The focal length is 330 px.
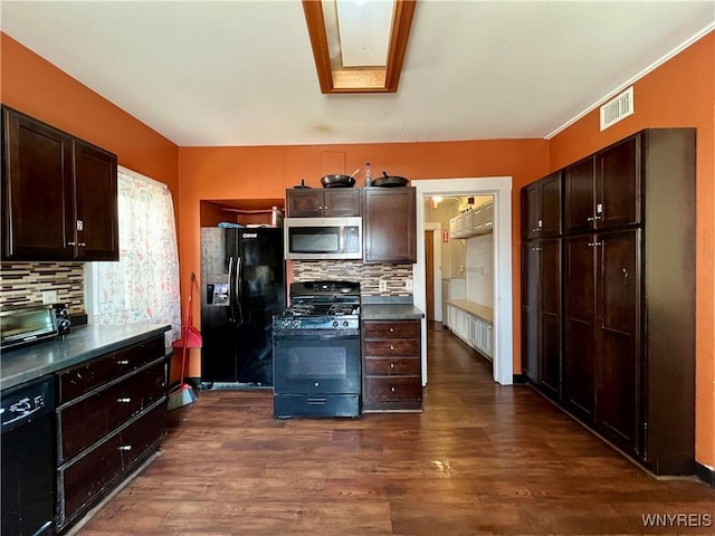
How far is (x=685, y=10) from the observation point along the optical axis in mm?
1723

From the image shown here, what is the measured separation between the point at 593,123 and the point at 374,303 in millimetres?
2562

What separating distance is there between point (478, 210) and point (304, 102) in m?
3.02

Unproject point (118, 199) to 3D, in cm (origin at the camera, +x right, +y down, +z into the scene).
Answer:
(-189, -54, 260)

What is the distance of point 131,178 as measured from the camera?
108 inches

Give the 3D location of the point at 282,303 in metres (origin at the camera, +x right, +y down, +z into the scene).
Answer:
(-0.79, 0.37, 3.44)

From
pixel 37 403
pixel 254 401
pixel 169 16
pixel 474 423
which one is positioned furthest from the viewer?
pixel 254 401

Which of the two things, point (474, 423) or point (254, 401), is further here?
point (254, 401)

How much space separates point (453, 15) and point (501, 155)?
2089mm

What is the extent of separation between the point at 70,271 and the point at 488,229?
4.29 m

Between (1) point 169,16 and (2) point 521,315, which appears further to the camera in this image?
(2) point 521,315

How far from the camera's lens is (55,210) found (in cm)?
182

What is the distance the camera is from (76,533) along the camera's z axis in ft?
5.37

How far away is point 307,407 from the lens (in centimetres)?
278

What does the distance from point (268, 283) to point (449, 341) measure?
344cm

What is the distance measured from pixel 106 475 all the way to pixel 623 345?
3.20 metres

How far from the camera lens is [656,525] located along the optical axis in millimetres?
1659

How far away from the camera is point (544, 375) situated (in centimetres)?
311

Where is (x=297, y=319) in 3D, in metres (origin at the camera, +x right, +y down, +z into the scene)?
(-0.51, 0.44, 2.78)

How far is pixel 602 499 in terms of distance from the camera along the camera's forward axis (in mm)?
1834

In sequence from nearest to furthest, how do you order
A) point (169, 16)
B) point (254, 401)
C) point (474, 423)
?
point (169, 16) < point (474, 423) < point (254, 401)

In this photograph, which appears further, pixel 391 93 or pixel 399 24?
pixel 391 93

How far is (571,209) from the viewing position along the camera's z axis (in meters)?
2.63
